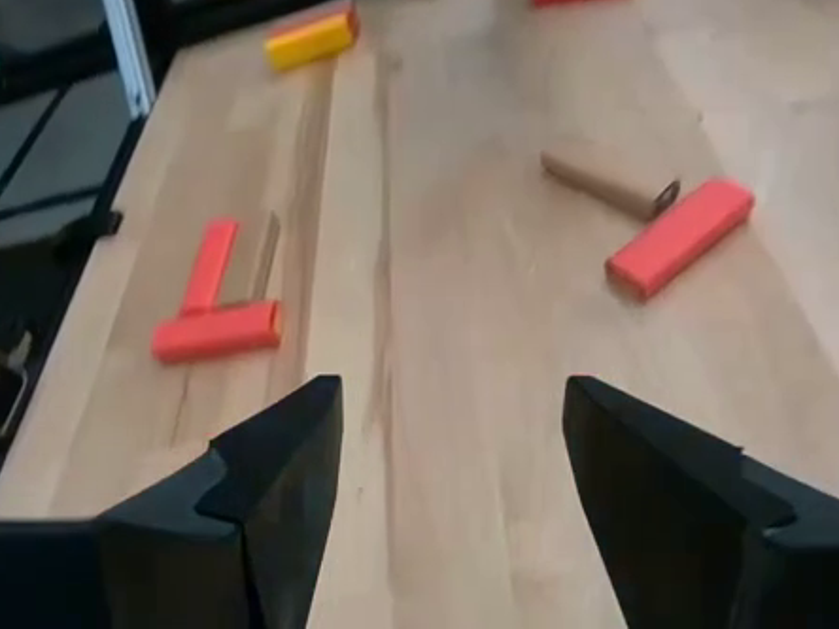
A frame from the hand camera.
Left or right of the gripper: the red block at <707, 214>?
right
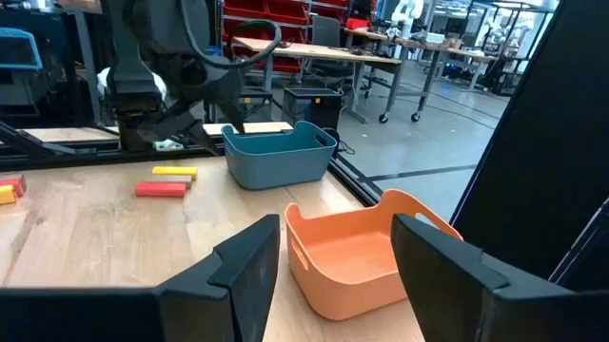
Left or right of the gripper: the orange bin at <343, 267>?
right
